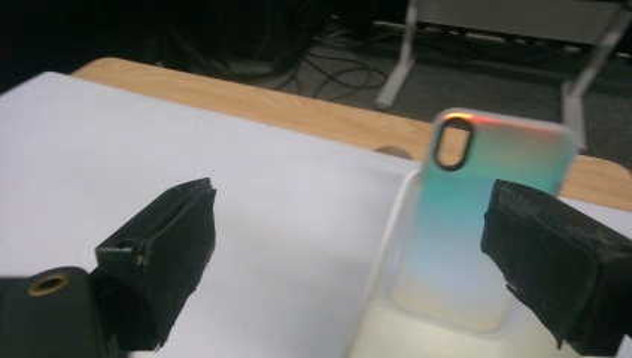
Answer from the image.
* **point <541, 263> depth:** 0.07 m
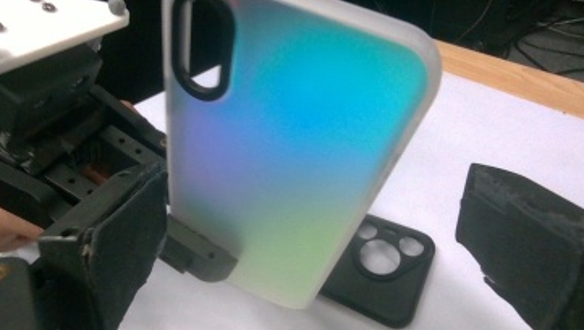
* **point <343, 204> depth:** 0.12 m
